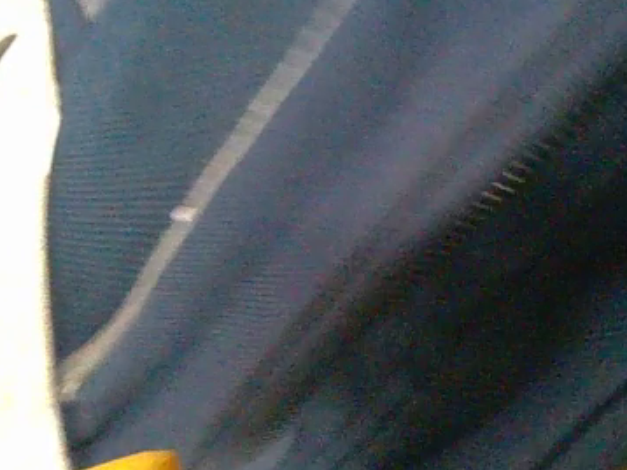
1. how far the spot at [156, 376] from the spot at [11, 206]
Report lengths in centimeters. No need to be exact. Spell it out.
forty-eight centimetres
2. What's the camera's distance to the spot at [91, 277], in centimeters? No need to be exact. Spell it out.
seventeen centimetres
3. Estimate depth: the spot at [107, 360]. Report lengths in centimeters. No need to be exact. Spell it out.
fifteen centimetres
4. How far is the spot at [6, 441] from where the picture was taken, in centimeters? No need to be exact. Spell it out.
forty-eight centimetres
5. Would you say the spot at [156, 376] sits under 20 centimetres away from the camera? Write 1 for yes and 0 for no.
1
